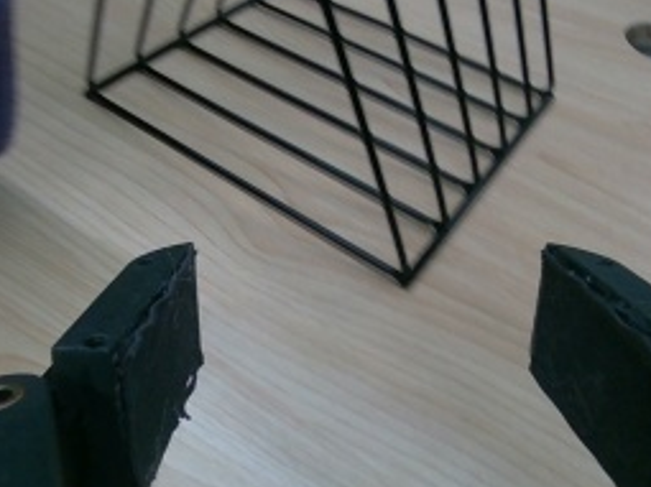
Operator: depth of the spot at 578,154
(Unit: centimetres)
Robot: 27.8
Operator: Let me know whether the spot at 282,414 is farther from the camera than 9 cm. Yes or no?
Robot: yes
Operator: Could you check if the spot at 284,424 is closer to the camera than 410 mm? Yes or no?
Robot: yes
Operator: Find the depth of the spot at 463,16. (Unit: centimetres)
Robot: 35.3
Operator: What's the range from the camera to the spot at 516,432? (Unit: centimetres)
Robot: 18.6
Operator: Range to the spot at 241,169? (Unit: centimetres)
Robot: 25.6
